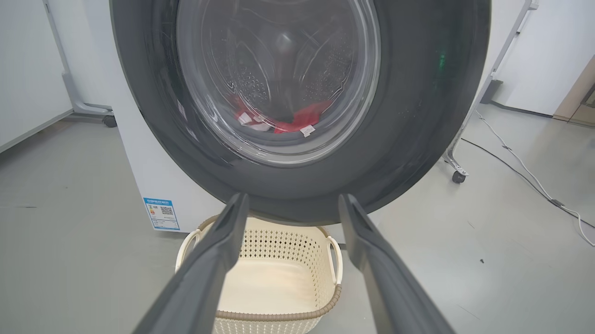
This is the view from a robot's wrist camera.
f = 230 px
Input: Tell me how far into the scene point 164,175 sits, measured from the camera.
Output: 484mm
Input: Give the depth of point 524,65 relative to the camera.
Output: 2350mm
Input: What is the Euclidean distance between point 490,112 and point 145,248?
Output: 3150mm
Input: Give the depth of point 490,112 relative to the camera.
Output: 2360mm
Input: When you look at this picture and think about how far things are from the camera, which would you say is nearer, point 145,248 or point 528,27?
Output: Point 145,248
Input: Point 548,299 or point 340,264: which one is nearer the camera?
Output: Point 340,264
